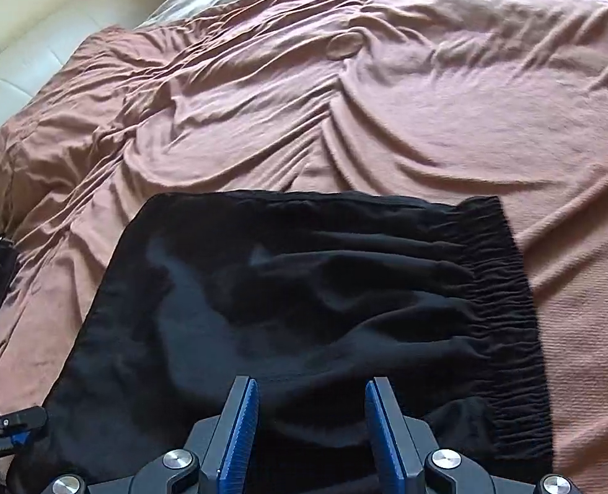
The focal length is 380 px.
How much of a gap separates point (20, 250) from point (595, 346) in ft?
2.51

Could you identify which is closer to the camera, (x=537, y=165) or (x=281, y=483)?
(x=281, y=483)

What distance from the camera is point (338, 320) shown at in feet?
0.66

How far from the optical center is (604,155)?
23.3 cm

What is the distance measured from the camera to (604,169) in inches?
8.90

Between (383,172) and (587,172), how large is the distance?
0.17 metres

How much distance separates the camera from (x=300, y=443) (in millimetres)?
157

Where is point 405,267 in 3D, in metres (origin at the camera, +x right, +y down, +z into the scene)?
(0.055, 0.011, 0.205)

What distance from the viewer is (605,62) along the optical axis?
0.917 feet

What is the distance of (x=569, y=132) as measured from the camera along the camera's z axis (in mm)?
262

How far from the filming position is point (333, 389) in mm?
167

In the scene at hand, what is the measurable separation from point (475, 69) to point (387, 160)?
0.553 feet

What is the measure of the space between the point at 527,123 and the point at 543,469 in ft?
0.92

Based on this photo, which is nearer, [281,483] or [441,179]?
[281,483]

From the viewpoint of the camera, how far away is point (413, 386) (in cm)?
16.1

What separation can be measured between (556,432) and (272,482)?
0.487ft

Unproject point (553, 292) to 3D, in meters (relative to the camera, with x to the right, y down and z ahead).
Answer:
(0.152, 0.024, 0.200)

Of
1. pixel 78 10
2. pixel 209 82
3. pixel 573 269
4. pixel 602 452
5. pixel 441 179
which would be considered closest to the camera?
pixel 602 452

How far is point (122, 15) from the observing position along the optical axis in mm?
1103

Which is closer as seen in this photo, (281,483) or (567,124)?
(281,483)

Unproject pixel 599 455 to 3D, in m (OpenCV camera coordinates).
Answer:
(0.154, 0.102, 0.132)

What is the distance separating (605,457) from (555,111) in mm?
285

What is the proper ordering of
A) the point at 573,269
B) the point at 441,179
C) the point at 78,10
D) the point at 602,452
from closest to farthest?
the point at 602,452
the point at 573,269
the point at 441,179
the point at 78,10
